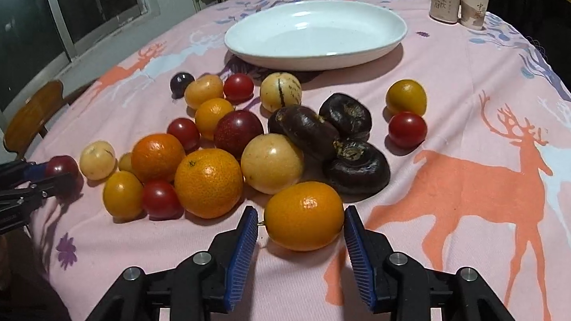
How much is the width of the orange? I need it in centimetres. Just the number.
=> 4.0
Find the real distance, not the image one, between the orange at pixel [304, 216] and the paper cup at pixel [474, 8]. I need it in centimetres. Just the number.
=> 53.9
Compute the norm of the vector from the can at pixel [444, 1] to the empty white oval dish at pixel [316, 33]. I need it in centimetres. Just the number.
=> 29.8
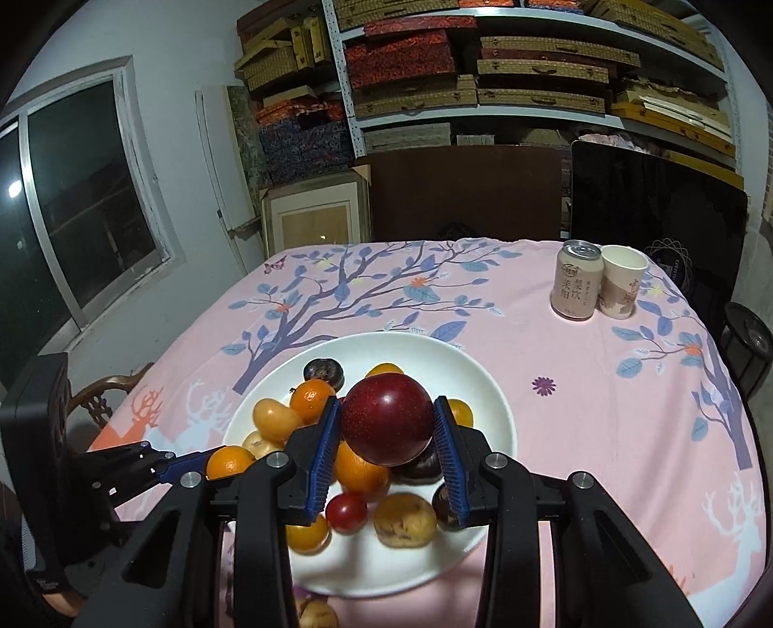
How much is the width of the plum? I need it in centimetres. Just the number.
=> 3.8
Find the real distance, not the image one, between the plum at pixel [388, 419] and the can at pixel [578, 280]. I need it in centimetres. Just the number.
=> 31.5
